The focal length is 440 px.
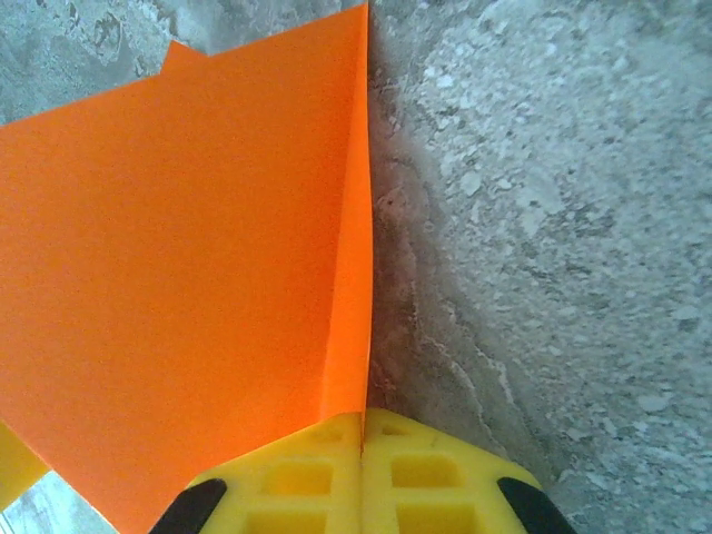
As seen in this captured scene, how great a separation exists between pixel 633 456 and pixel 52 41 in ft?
0.80

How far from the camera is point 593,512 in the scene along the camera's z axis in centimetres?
7.5

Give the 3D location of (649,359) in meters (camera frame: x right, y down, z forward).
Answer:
(0.045, 0.014, 0.066)

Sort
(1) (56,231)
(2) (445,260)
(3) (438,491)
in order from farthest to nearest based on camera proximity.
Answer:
(1) (56,231)
(2) (445,260)
(3) (438,491)

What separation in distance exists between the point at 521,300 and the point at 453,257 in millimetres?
15

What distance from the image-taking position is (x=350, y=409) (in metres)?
0.10

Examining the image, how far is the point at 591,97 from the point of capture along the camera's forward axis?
0.213ft

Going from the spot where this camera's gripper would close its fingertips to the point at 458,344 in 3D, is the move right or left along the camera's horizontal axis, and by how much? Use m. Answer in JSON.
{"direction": "right", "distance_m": 0.019}

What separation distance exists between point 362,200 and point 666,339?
0.193 ft

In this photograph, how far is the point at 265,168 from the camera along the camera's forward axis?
9.6 cm

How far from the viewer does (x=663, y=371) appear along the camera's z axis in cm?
6.5

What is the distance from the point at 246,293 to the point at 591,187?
0.244ft

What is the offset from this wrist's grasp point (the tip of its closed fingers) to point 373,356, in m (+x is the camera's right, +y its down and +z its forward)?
(0.003, -0.015, 0.007)

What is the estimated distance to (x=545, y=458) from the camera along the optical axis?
79mm

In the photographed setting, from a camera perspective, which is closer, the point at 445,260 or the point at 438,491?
the point at 438,491

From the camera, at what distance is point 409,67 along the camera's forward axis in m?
0.08

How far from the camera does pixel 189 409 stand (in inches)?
4.46

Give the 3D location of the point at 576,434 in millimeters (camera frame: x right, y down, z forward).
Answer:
(38, 29, 75)

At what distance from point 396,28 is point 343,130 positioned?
22 millimetres

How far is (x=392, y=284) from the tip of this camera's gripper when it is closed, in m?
0.03

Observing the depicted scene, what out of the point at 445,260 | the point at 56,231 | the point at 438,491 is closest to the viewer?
the point at 438,491

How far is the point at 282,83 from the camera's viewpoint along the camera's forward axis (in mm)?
91

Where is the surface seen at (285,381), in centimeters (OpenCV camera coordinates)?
(-1.7, 2.7, 10.5)

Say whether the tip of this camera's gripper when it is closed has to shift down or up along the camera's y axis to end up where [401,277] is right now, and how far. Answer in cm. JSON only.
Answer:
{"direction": "up", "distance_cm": 3.3}

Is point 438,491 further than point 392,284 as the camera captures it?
No

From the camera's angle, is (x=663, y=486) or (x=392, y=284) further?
(x=392, y=284)

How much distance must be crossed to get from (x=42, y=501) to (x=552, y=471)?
42.3 cm
